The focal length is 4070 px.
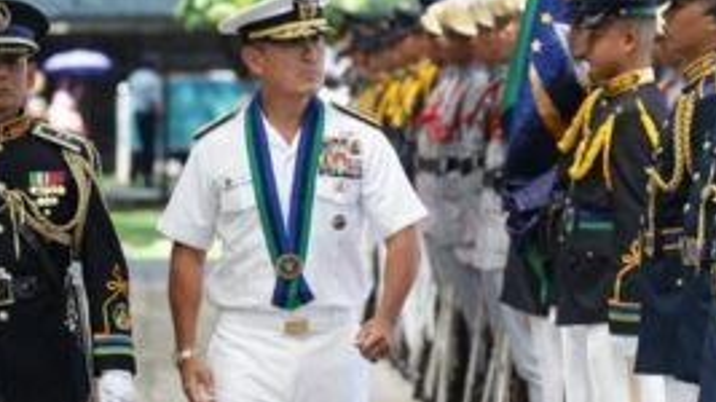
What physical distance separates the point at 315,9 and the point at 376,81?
16.3 m

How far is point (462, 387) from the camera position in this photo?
827 inches

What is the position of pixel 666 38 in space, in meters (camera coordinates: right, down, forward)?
(0.99, -0.52, 13.10)

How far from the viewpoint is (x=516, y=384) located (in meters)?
18.1

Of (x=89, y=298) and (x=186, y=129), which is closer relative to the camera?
(x=89, y=298)

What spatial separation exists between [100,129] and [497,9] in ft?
149

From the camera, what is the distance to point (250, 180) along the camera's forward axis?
473 inches

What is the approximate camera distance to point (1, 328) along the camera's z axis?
11947 millimetres

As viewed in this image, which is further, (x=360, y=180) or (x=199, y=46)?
(x=199, y=46)

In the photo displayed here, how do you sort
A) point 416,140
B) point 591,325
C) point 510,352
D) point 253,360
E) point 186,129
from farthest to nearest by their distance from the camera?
point 186,129 > point 416,140 > point 510,352 > point 591,325 > point 253,360

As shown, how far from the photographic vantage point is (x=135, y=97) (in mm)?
59609

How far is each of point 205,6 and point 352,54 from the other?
1113cm

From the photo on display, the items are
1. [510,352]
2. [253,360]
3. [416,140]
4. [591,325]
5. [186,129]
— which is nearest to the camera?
[253,360]

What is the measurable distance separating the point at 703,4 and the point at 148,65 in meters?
50.2

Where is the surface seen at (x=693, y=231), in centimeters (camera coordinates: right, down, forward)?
(93, 9, 1127)

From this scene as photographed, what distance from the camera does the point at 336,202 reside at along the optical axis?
39.6ft

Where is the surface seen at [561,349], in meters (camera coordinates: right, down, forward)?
(0.76, 0.56, 15.20)

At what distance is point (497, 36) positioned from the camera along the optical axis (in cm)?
1918

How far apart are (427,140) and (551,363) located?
585cm

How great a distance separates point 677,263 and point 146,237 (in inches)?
1251

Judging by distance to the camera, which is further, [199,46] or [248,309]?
[199,46]

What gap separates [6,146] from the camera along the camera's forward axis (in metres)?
12.1

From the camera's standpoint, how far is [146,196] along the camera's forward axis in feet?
181
